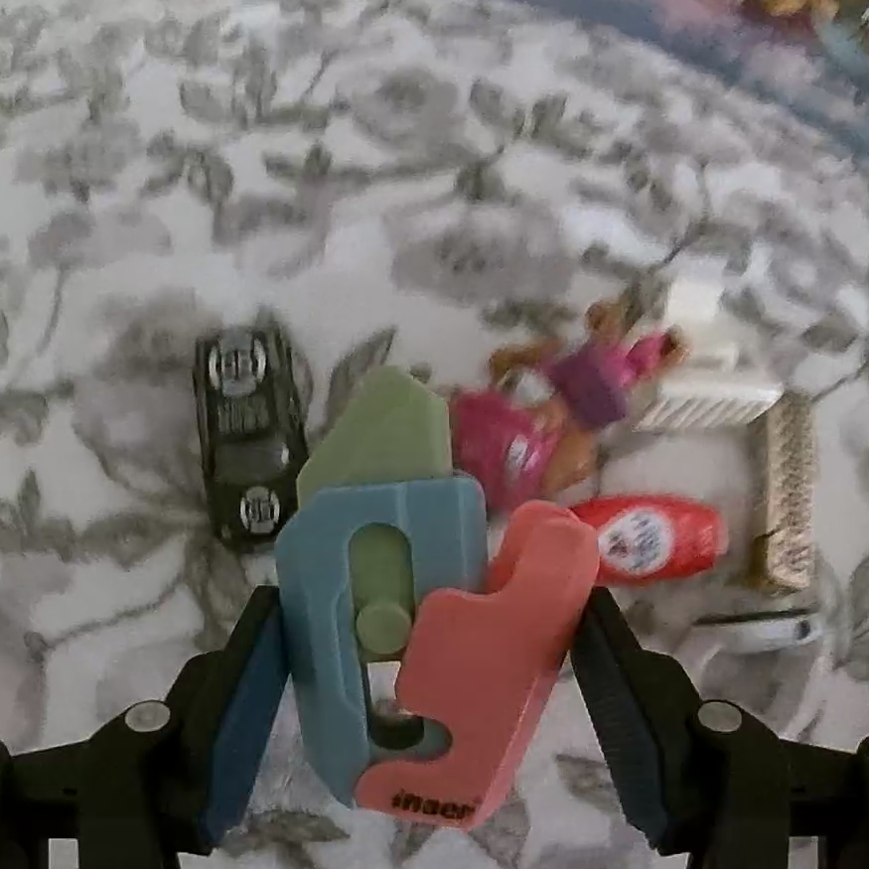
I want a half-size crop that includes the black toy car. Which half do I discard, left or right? right
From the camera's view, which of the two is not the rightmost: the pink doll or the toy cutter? the toy cutter
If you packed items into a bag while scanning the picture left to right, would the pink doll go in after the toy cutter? yes
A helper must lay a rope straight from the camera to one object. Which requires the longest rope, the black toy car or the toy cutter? the black toy car
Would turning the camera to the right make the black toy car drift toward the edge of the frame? yes
